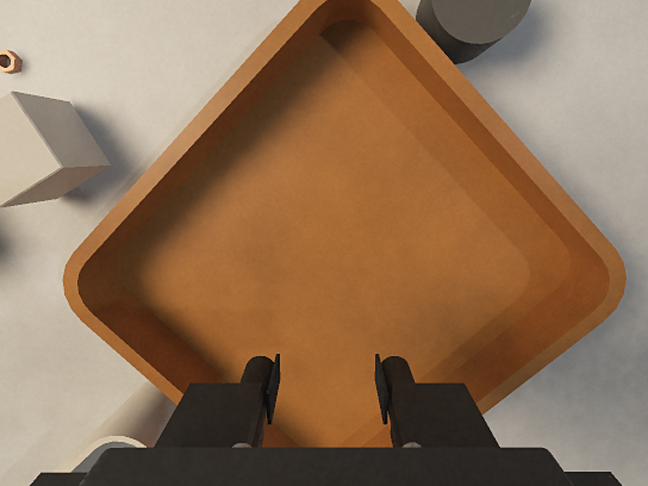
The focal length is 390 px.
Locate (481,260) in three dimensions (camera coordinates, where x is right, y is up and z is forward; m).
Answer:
(0.083, -0.009, 0.206)

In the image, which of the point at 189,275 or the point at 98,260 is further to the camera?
the point at 189,275

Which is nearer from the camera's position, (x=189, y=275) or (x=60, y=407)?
(x=189, y=275)

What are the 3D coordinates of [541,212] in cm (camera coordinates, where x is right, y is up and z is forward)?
(10.7, 1.5, 19.1)

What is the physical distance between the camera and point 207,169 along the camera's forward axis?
20.4 centimetres

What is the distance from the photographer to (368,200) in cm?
20.2

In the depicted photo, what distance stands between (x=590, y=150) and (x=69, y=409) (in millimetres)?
326

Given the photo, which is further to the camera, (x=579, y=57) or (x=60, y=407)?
(x=60, y=407)

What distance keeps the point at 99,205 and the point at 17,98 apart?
0.062 metres

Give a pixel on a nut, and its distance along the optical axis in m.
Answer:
[2, 61], 0.198 m

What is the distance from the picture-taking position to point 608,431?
227mm

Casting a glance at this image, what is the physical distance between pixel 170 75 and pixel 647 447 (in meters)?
0.334

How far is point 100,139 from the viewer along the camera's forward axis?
20.7 centimetres

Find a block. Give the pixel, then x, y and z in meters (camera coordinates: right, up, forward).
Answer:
(29, 149), at (-0.128, 0.041, 0.172)

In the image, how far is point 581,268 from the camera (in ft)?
0.635

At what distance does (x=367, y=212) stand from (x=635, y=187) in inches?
5.35

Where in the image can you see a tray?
(344, 231)

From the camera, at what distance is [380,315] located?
21.6 centimetres

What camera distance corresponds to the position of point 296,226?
20.8cm

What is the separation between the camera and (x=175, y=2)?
0.622 ft
